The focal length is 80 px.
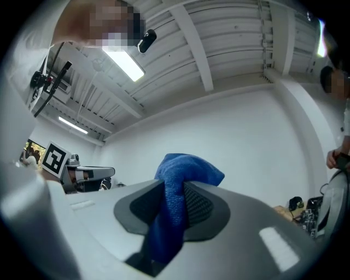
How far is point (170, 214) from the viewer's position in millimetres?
80

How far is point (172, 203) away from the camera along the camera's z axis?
86mm

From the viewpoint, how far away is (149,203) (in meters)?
0.071

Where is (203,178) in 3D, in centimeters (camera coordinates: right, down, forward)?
(4.0, 5.6, 10.9)

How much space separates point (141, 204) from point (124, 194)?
17 mm

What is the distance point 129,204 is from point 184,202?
0.070 m

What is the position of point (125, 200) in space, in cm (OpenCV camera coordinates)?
(-3.9, 4.7, 5.0)

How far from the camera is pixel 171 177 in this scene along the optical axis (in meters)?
0.098

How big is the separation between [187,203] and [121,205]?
0.246 feet

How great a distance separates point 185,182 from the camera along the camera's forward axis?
9.7 cm

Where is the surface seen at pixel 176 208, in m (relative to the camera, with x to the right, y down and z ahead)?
(0.001, 0.085, 0.083)

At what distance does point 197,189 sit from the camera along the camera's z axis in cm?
7.4

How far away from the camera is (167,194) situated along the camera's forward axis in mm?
91

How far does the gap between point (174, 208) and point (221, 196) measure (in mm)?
61

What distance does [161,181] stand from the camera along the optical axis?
0.096 meters

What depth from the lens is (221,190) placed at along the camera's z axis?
0.065m
